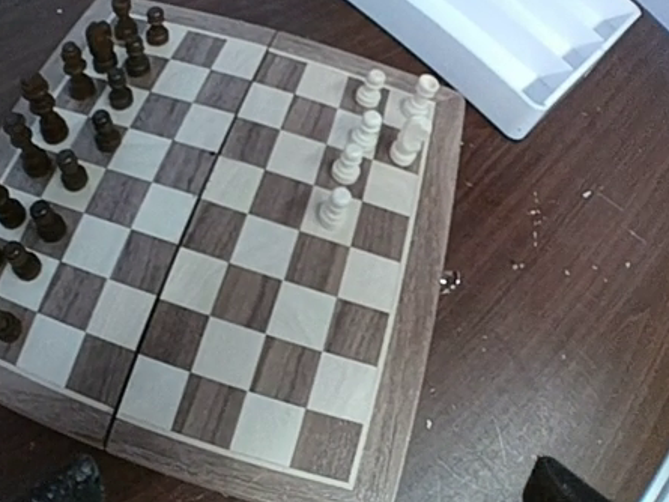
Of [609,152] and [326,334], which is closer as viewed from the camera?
[326,334]

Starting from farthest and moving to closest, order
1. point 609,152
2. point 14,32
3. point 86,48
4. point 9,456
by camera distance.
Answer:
point 609,152 → point 14,32 → point 86,48 → point 9,456

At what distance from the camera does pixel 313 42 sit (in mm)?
336

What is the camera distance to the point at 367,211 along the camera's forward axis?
292 millimetres

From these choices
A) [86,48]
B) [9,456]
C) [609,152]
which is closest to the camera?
[9,456]

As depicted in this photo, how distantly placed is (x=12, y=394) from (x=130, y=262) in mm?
94

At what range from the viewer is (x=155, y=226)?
0.26 metres

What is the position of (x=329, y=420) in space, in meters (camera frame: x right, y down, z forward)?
(-0.002, 0.084, 0.241)

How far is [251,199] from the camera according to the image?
279 millimetres

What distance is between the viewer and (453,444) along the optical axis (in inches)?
10.73

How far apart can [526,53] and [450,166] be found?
0.566 ft

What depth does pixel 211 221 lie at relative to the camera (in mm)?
269

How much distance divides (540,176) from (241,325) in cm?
25.1

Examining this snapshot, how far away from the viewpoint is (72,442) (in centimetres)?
23.1

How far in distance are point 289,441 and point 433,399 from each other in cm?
9.2

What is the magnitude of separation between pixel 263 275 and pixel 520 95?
0.733 ft

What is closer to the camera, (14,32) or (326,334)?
(326,334)

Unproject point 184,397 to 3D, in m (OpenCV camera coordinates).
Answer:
(-0.072, 0.071, 0.231)

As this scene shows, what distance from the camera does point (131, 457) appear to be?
0.21 m

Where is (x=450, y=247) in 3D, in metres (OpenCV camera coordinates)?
(0.075, -0.002, 0.322)

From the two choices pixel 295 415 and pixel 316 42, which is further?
pixel 316 42

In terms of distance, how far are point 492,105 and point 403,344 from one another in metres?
0.20

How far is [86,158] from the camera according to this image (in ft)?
0.88
